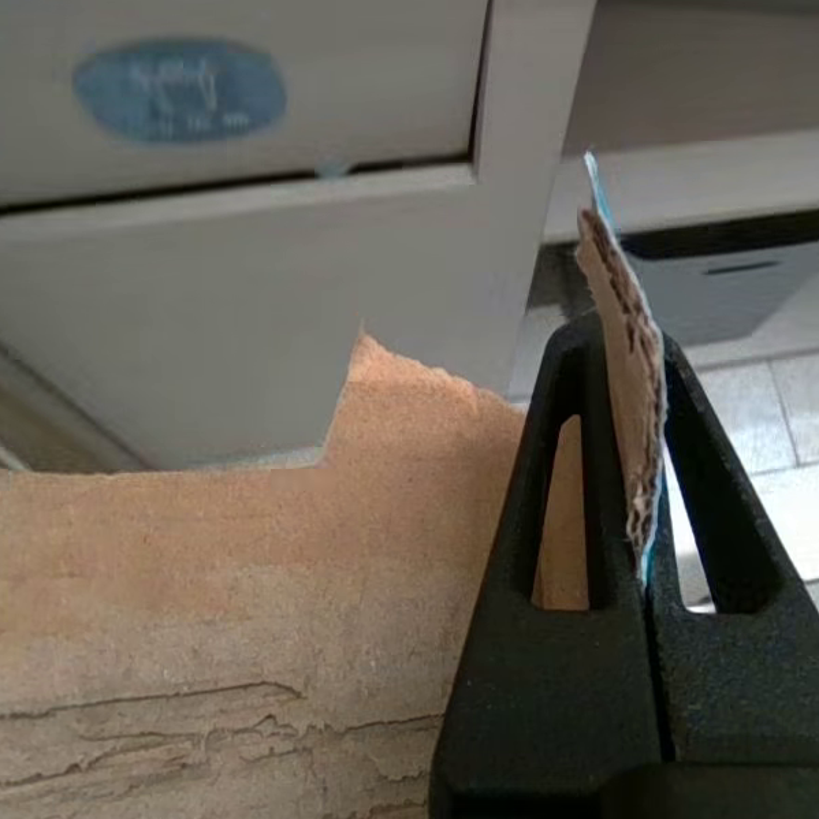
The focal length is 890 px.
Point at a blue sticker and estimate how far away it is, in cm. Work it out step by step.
Pixel: (178, 92)
Opposite edges: (75, 90), (283, 90)
Span in the image = 283 - 75 = 208 px
Physical span: about 10.0 cm
Distance = focal length * physical span / span in the image = 890 * 10.0 / 208 = 42.8 cm
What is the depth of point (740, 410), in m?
1.148
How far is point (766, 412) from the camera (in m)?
1.155
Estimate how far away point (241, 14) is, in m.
0.406
